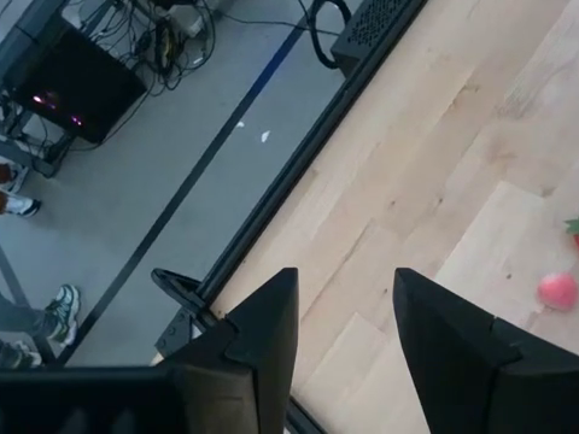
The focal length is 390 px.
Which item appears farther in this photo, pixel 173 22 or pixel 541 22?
pixel 173 22

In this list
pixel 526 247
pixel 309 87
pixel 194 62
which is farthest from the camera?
pixel 194 62

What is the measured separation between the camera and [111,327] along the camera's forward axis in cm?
179.5

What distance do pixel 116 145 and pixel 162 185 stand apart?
0.514 metres

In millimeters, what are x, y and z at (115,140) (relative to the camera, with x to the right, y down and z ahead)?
(-980, -433, 2268)

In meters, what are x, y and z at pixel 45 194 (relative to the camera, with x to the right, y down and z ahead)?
(-1.459, -0.133, 2.420)

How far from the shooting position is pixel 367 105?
49.4cm

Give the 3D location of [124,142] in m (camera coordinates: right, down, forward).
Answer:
(-0.906, -0.410, 2.217)

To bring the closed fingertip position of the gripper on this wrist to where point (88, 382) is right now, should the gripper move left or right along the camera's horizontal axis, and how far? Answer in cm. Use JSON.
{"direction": "left", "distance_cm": 3.5}

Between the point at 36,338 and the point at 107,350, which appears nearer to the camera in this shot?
the point at 107,350

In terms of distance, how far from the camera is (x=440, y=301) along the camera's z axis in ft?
0.262

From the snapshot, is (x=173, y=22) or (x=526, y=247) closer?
(x=526, y=247)

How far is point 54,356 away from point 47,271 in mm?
485

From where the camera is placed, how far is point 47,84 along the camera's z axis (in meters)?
2.018

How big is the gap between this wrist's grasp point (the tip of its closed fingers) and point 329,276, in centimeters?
33.7

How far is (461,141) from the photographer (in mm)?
418

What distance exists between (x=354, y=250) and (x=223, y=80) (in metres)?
1.743

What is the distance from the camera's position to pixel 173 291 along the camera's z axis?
48.1 cm

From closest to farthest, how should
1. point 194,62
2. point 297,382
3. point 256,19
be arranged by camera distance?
point 297,382 < point 256,19 < point 194,62

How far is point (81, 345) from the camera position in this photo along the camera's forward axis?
1.850 metres

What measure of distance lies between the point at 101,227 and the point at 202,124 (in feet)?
2.458

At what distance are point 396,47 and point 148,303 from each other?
5.124 ft

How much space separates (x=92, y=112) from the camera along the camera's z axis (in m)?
2.210

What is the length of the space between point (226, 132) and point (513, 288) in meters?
1.658

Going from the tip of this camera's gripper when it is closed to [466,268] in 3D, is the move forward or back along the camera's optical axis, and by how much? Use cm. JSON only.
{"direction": "forward", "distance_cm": 26.4}

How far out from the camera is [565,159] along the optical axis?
1.185 feet

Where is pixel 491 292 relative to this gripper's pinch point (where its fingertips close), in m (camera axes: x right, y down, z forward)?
(0.174, 0.051, 0.246)
